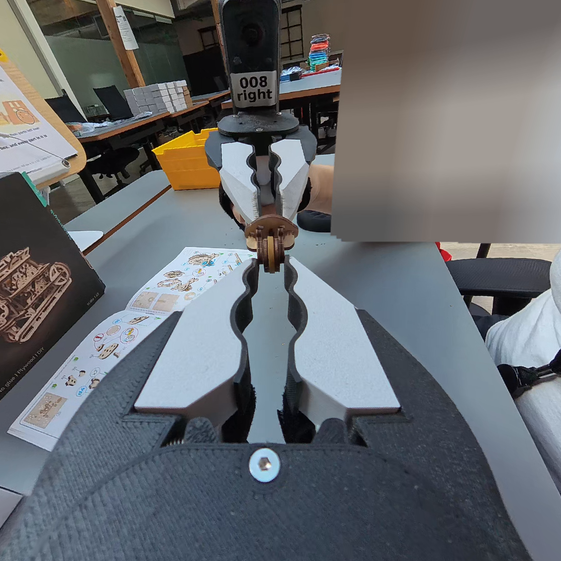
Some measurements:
[request] Of the spot at column 19, row 164 and the spot at column 243, row 4, which sits deeper in the scene?
[reply] I'd go with the spot at column 19, row 164.
[request] Is the gap between the camera and the spot at column 372, row 457 smaller than 22 mm?
[reply] Nope.
[request] Distance, the spot at column 243, row 4 to the spot at column 342, row 274? In millimeters, please.
[reply] I'd say 265 mm.
[request] Along the viewing direction, how far away is the spot at column 342, row 274? In millimeters, please.
[reply] Approximately 342 mm.
[request] Please report the distance between the lens and the spot at column 242, row 361. In millimeters, please.
[reply] The spot at column 242, row 361 sits about 75 mm away.
[request] is the spot at column 10, row 91 closer than 800 mm to the camera
[reply] Yep.
[request] What depth does the camera see the spot at column 295, row 150 at? In millimeters, please.
[reply] Roughly 205 mm.
